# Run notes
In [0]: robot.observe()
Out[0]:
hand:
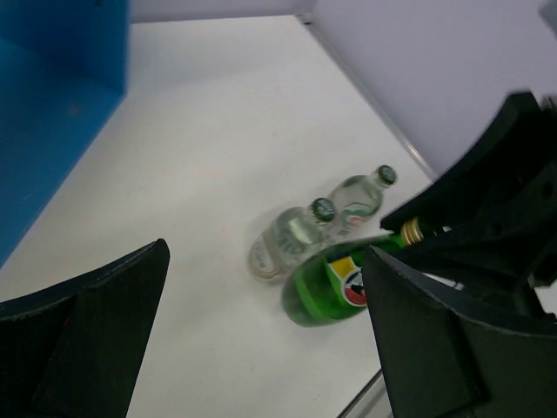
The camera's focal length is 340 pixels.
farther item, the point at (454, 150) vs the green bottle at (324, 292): The point at (454, 150).
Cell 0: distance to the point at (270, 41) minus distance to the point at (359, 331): 0.247 m.
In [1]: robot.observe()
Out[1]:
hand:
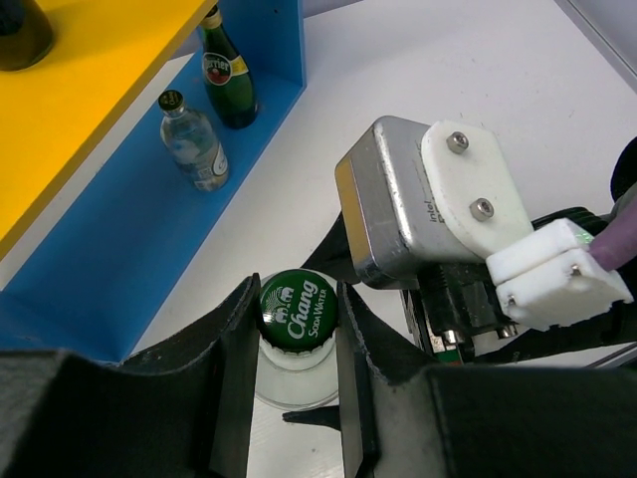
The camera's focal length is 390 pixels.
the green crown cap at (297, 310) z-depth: 0.109 m.
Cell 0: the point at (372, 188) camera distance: 0.428 m.
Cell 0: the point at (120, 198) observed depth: 0.443 m.
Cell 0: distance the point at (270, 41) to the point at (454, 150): 0.472 m.
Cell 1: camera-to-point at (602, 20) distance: 0.719 m.
